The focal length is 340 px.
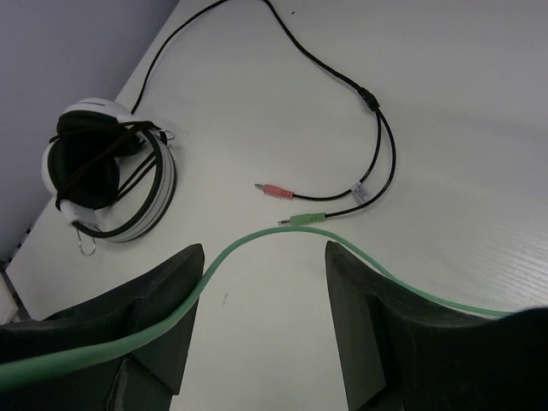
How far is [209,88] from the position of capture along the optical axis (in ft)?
1.521

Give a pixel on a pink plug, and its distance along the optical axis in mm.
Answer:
(274, 190), 334 mm

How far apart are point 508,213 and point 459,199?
3.2 cm

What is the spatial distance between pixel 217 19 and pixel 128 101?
0.649 ft

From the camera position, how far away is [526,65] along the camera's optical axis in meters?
0.263

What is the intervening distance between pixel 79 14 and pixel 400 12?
53.5cm

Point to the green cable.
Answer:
(257, 235)

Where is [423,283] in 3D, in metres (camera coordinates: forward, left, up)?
(0.240, -0.105, -0.054)

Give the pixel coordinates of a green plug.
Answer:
(301, 220)

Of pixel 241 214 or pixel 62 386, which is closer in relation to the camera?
pixel 62 386

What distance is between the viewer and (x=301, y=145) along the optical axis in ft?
1.130

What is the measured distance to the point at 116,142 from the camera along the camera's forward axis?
16.01 inches

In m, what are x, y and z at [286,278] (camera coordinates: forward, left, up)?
(0.296, -0.009, -0.062)

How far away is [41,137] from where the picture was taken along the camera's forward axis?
0.596m

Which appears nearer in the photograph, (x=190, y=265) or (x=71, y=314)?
(x=71, y=314)

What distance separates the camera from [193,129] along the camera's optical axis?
1.462 feet

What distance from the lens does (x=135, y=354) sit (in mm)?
79

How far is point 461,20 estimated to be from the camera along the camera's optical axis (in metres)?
0.308

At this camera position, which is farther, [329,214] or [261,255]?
[261,255]

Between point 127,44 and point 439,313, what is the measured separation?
2.416 feet
